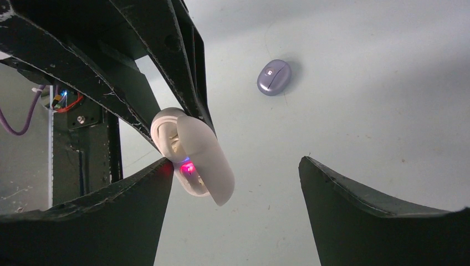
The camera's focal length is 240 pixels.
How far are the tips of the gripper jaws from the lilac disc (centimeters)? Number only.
26.9
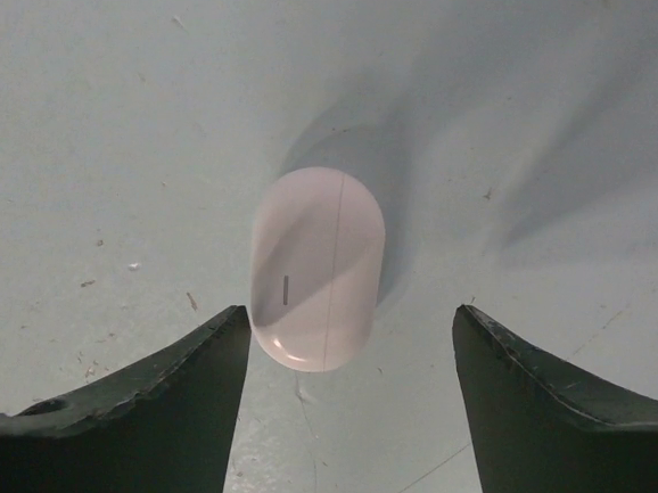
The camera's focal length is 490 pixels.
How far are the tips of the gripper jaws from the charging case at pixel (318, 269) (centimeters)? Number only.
1.9
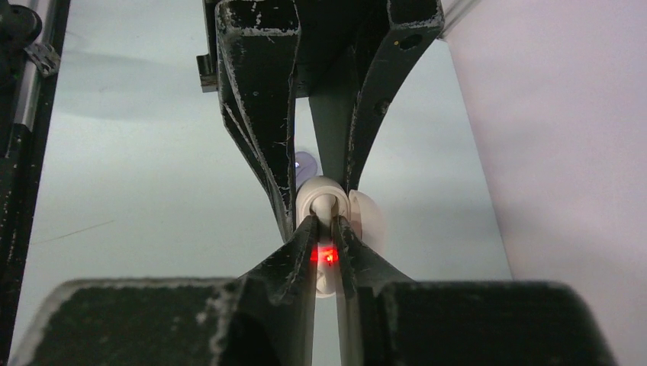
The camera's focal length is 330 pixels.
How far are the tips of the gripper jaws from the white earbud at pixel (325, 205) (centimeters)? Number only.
0.8
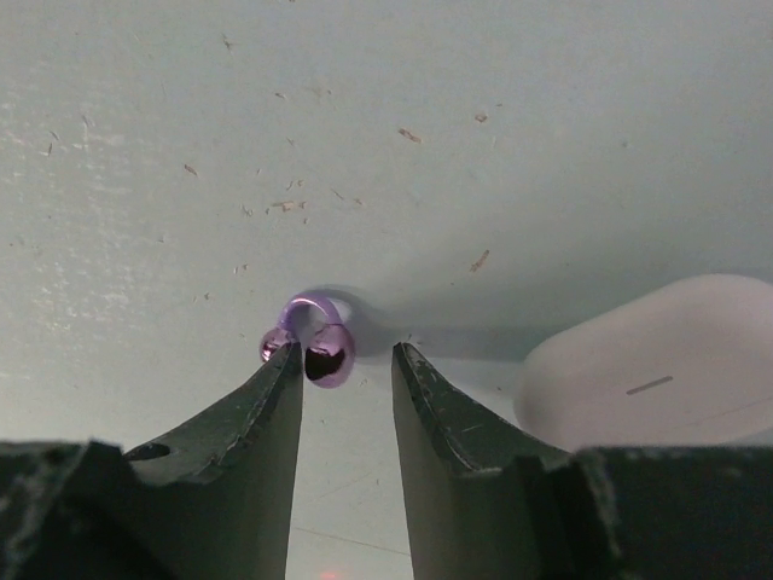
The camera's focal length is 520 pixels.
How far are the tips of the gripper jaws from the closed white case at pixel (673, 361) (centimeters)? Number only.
8.0
